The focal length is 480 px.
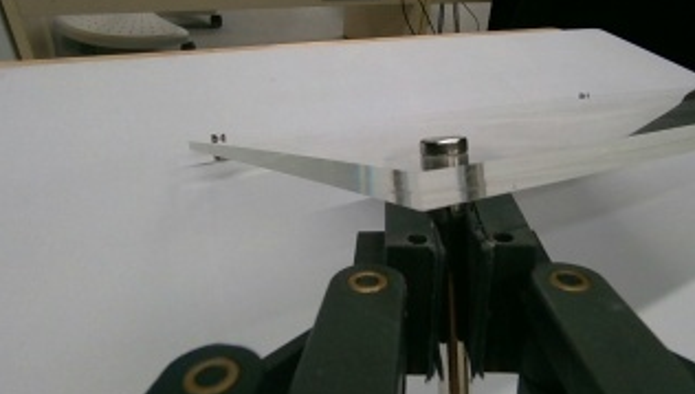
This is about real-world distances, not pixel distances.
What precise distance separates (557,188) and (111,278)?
9.99 inches

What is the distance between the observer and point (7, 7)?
3.860 feet

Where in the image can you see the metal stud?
(443, 148)

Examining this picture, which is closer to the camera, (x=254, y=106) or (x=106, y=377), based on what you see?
(x=106, y=377)

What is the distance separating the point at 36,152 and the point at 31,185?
33mm

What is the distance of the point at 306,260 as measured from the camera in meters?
0.235

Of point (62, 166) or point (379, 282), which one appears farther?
point (62, 166)

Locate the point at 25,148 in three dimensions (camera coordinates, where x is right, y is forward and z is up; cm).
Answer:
(-18.5, 29.1, 2.8)

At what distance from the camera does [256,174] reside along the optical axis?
0.286 m

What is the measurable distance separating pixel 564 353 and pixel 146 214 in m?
0.233

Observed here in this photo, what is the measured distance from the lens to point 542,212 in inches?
10.83

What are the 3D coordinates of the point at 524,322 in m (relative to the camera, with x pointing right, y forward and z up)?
(0.029, 0.076, -0.020)

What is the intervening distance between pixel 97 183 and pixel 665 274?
1.014 ft

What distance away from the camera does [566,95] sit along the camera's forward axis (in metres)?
0.414

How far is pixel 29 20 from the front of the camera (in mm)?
1260

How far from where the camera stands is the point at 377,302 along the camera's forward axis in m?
0.068

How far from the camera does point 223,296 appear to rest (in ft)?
0.704

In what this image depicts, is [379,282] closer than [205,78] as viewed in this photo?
Yes
